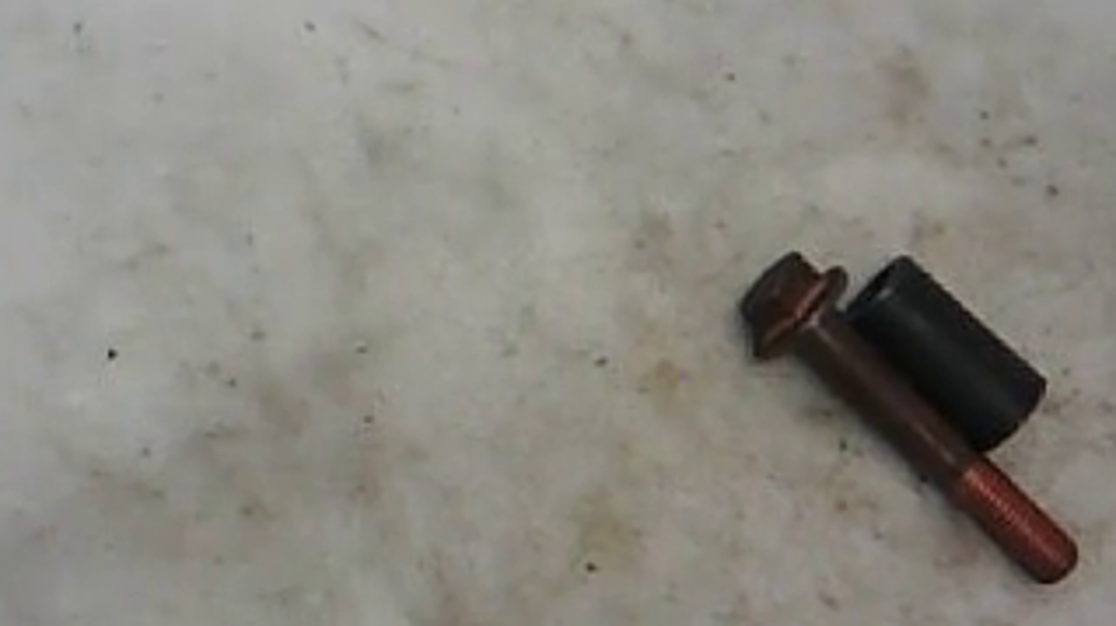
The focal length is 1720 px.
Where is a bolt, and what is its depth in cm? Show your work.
Location: (792, 313)
Edge pixels: (757, 280), (1049, 514)
Span in the image = √((1049 − 757)² + (514 − 280)²) = 374 px
True span ≈ 6.6 cm
Depth = focal length × true span ÷ span in the image = 1720 × 6.6 ÷ 374 = 30.4 cm
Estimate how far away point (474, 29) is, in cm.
28.5
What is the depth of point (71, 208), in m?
0.247
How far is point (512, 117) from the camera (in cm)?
28.3
